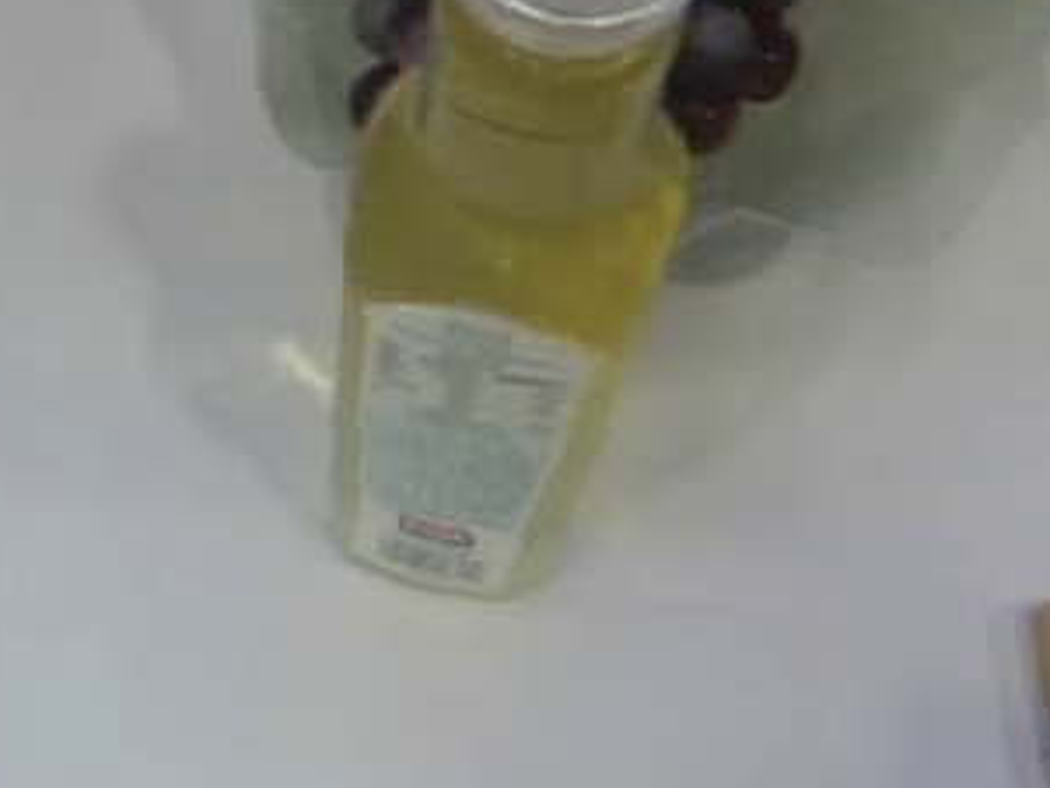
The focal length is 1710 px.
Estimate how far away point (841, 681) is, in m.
0.423
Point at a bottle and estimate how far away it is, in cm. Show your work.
Location: (519, 201)
Edges: (354, 194), (672, 243)
Apparent span = √((672 − 354)² + (243 − 194)²) = 322 px
True span ≈ 5.8 cm
Distance from the camera = focal length × true span ÷ apparent span = 1710 × 5.8 ÷ 322 = 30.8 cm
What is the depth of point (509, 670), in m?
0.422
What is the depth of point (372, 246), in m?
0.313
